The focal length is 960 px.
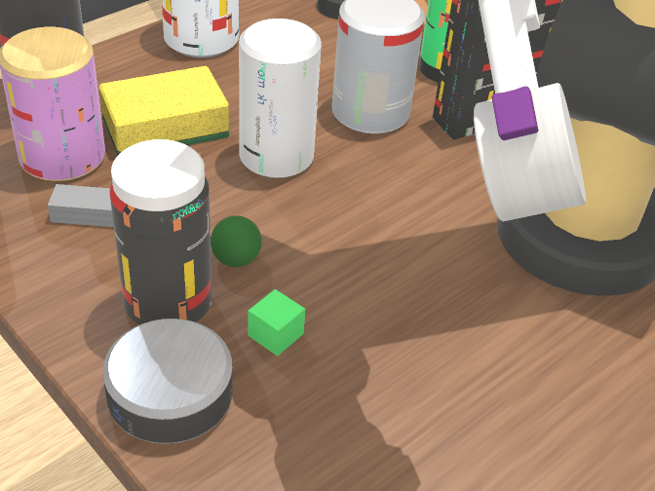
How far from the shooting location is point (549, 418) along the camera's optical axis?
658 mm

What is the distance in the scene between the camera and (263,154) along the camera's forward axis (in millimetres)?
806

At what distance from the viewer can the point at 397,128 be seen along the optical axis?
34.75 inches

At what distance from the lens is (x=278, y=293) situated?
0.687 metres

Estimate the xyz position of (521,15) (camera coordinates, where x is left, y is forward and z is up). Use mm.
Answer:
(-93, 460, 110)

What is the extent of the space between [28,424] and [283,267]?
0.984m

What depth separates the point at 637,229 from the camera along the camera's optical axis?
2.472 feet

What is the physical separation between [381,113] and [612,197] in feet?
0.775

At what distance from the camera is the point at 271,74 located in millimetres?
750

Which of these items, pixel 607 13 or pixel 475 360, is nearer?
pixel 607 13

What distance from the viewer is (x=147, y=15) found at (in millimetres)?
2542

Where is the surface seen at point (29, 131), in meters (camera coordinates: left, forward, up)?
(0.241, 0.768, 0.093)

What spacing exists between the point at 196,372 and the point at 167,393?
0.024 meters

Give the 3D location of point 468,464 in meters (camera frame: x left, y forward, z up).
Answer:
(-0.092, 0.626, -0.143)

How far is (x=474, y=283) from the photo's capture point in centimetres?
74.9

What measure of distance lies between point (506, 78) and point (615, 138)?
31.6cm

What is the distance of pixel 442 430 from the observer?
64.5 centimetres

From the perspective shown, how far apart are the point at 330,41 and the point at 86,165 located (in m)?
0.317

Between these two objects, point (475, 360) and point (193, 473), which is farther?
point (475, 360)

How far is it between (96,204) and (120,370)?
18.9 centimetres
